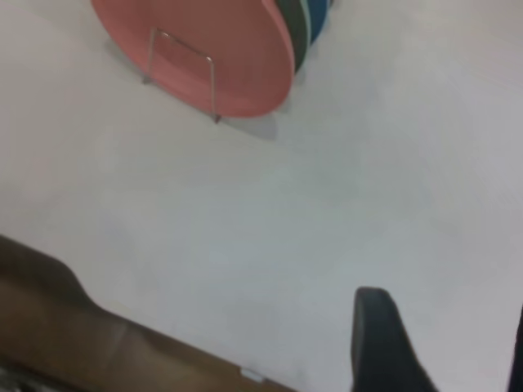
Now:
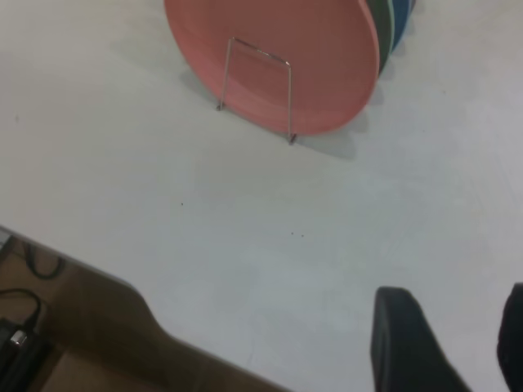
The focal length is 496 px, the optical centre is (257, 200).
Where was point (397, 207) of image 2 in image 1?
[311, 189]
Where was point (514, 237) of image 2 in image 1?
[409, 217]
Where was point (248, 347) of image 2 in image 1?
[170, 320]
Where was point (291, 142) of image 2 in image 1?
[216, 121]
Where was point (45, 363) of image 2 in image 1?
out of view
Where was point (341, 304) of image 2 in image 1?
[255, 280]
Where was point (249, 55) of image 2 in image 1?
[174, 35]
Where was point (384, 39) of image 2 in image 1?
[301, 40]
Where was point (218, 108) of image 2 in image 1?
[143, 82]
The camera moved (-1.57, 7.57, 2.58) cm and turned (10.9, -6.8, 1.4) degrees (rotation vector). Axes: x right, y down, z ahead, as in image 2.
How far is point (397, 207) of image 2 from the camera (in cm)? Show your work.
Same point in image 1: (311, 189)
Lens distortion: small
Corrected for the turn = (311, 189) rotated by (-10.9, 6.8, -1.4) degrees = (374, 283)
Disparity in y = 283 - 207 = 76 px
Pixels from centre = 283 - 200 = 83 px
Depth = (focal length × move down - pixels from centre × move ahead) / disparity = (496 × 7.57 - 83 × 2.58) / 76 = (3754.72 - 214.14) / 76 = 3540.58 / 76 = 46.6 cm
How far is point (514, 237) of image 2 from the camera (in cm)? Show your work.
Same point in image 1: (409, 217)
Lens distortion: small
Corrected for the turn = (409, 217) rotated by (-10.9, 6.8, -1.4) degrees = (483, 312)
Disparity in y = 312 - 237 = 75 px
Pixels from centre = 312 - 200 = 112 px
Depth = (focal length × move down - pixels from centre × move ahead) / disparity = (496 × 7.57 - 112 × 2.58) / 75 = (3754.72 - 288.96) / 75 = 3465.76 / 75 = 46.2 cm
